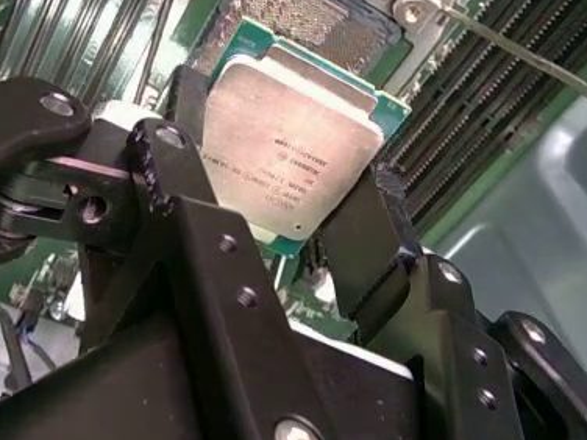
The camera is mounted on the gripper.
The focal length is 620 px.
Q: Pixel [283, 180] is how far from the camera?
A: 151 millimeters
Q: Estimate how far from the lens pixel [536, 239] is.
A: 202 millimeters
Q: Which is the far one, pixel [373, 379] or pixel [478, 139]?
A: pixel [478, 139]
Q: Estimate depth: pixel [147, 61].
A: 182 millimeters
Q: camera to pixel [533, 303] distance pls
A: 193 millimeters
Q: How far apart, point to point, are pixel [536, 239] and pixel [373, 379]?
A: 128 millimeters
